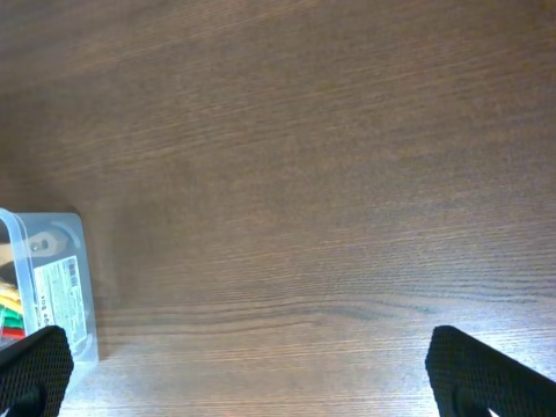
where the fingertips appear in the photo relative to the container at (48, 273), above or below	Below.
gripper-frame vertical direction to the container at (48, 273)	Down.
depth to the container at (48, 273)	313 mm.
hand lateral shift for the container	Left 166 mm.
